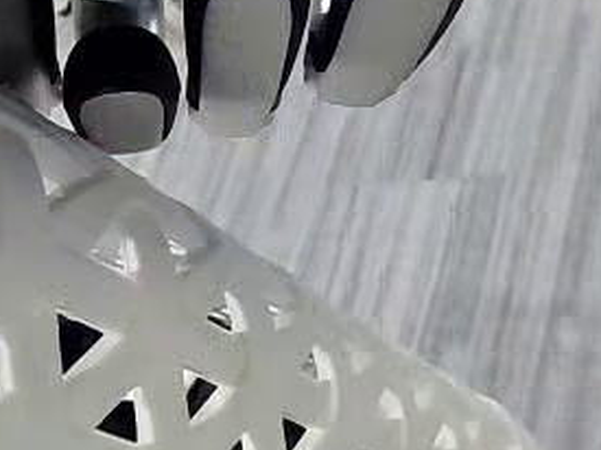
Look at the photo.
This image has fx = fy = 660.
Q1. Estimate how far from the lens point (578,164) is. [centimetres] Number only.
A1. 81

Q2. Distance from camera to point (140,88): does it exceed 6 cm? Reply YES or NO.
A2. YES.

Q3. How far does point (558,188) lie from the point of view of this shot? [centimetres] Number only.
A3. 82

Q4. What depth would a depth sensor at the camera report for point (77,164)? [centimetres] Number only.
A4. 8

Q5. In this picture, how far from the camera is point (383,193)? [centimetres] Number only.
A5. 102

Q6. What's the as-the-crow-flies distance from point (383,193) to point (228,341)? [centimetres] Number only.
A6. 93

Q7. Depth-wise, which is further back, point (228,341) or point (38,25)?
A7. point (228,341)

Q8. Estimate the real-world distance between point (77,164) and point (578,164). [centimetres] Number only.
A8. 80

